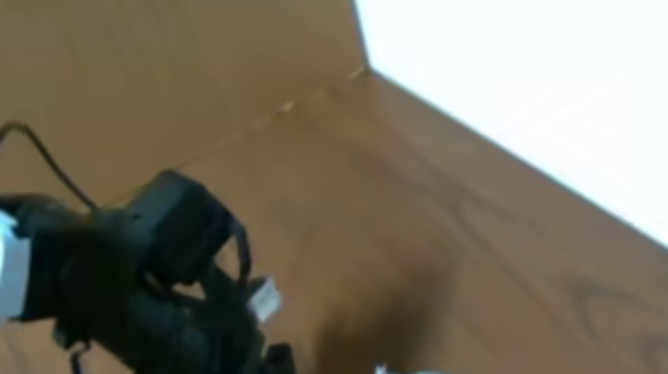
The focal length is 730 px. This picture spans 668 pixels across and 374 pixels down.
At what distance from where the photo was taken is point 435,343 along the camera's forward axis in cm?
69.4

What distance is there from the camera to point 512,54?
0.781m

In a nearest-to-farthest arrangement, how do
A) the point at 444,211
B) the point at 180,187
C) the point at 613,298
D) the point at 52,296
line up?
the point at 52,296 → the point at 180,187 → the point at 613,298 → the point at 444,211

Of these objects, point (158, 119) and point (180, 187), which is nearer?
point (180, 187)

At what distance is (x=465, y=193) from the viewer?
847mm

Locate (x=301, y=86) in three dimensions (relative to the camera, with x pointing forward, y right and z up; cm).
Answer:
(108.6, -4.8, 15.0)

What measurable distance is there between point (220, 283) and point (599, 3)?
1.313 feet

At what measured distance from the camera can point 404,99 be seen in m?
1.028

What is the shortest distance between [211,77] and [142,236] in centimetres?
57.8

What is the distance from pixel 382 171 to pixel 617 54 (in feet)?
1.141

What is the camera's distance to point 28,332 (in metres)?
0.847

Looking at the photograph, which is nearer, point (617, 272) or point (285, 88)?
point (617, 272)

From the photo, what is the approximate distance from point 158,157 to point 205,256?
0.558m

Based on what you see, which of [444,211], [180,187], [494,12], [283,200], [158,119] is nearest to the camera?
[180,187]

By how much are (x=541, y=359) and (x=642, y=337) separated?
91 mm

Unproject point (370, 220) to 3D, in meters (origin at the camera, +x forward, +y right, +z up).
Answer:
(0.852, 0.043, -0.039)

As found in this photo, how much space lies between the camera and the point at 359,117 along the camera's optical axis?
1020mm

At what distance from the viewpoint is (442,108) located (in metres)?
0.974

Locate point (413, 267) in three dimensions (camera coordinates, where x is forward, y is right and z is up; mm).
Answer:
(779, 85, -86)

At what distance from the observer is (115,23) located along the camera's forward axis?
36.36 inches

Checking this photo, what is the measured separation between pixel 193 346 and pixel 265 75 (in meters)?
0.615

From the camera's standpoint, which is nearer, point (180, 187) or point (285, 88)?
point (180, 187)

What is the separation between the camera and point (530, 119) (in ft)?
2.664
